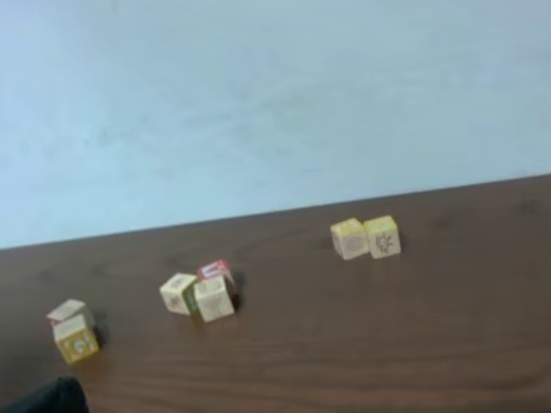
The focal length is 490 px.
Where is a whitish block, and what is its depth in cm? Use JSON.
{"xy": [213, 298], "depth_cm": 45.4}
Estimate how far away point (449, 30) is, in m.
0.51
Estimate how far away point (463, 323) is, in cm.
38.7
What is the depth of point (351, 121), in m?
0.57
